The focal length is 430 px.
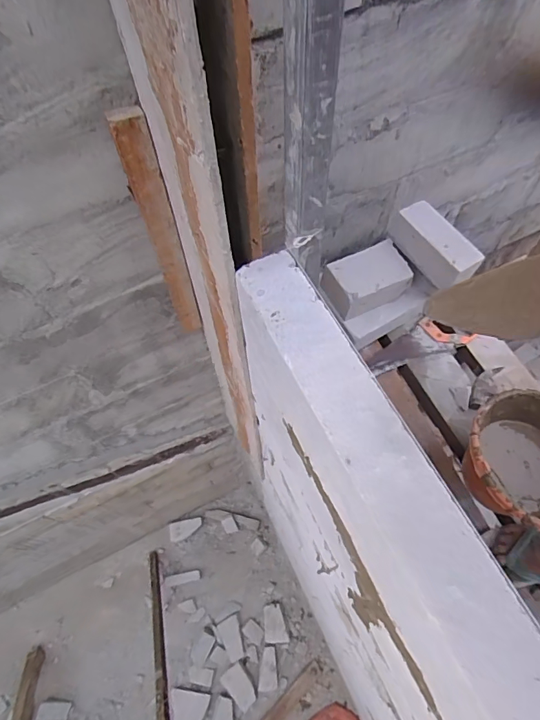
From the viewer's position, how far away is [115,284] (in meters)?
0.910

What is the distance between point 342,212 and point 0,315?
2.598ft

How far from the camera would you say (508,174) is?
1.332 meters

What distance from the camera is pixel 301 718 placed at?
2.249 metres

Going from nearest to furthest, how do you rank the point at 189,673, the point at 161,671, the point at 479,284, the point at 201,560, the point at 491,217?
1. the point at 479,284
2. the point at 491,217
3. the point at 161,671
4. the point at 189,673
5. the point at 201,560

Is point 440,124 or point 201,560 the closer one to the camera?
point 440,124

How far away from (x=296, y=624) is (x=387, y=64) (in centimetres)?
264.7

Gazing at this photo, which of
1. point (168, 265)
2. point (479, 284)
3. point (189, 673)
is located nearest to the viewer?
point (479, 284)

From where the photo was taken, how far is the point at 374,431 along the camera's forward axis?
43.5 centimetres

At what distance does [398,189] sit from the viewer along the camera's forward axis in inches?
44.35

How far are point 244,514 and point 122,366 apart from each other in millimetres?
1803

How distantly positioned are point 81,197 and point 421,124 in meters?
0.743

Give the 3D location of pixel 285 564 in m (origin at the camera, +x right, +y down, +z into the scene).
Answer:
(0.095, 1.227, 2.602)

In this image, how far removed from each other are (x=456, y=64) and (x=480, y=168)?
433 millimetres

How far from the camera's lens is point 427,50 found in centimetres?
80.6

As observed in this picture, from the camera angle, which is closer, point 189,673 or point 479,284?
point 479,284

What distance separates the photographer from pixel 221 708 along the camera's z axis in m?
2.254

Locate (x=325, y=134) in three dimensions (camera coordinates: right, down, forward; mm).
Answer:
(53, -212, 407)

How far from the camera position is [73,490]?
164.6cm

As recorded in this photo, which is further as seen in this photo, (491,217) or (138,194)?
(491,217)

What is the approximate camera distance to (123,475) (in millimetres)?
1779

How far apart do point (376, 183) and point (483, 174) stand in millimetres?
444

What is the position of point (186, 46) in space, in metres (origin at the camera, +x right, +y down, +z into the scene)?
(-0.060, -0.227, 0.313)
